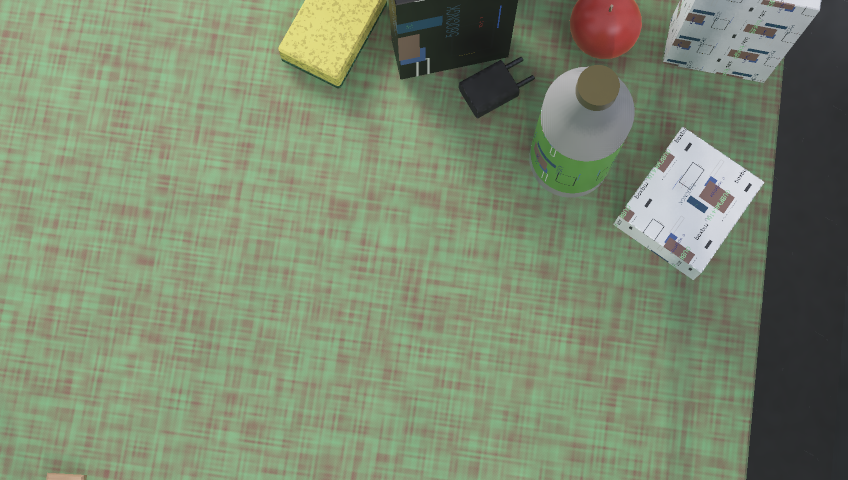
The point at column 47, row 188 or the bottle at column 580, row 130, which one's closer? The bottle at column 580, row 130
what depth is the point at column 592, row 255 at 109.4cm
Estimate how far the charger at column 491, row 87 lies from the point at column 707, row 193 in the physical scene. 19.9cm
The charger at column 491, row 87 — depth? 110.3cm
please estimate depth for the box at column 688, row 203 106.8cm
please estimate depth for the point at column 779, row 178 207.5cm
